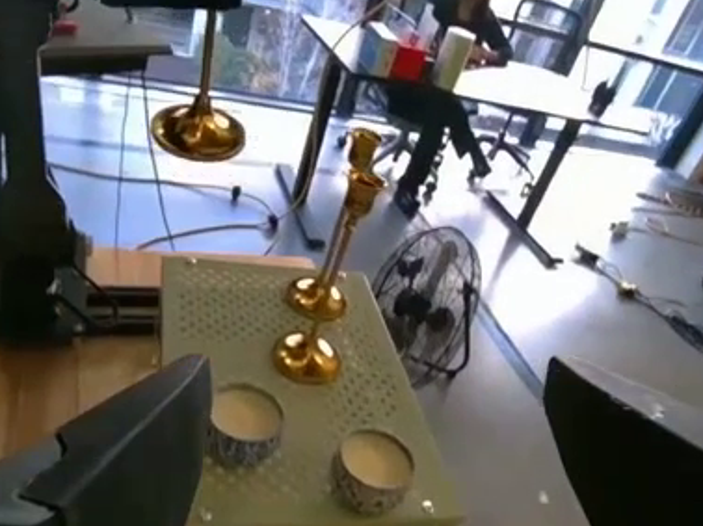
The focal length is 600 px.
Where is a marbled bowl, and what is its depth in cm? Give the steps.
Position in the image: (244, 413)
Edge pixels: (238, 467), (252, 384)
Size in the image = √((252 - 238)² + (467 - 384)²) = 84 px
Real size ≈ 6.4 cm
Depth = focal length × real size / size in the image = 600 × 6.4 / 84 = 45.7 cm
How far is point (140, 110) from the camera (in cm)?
342.9
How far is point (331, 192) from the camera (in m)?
3.265
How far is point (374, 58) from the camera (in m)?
2.360
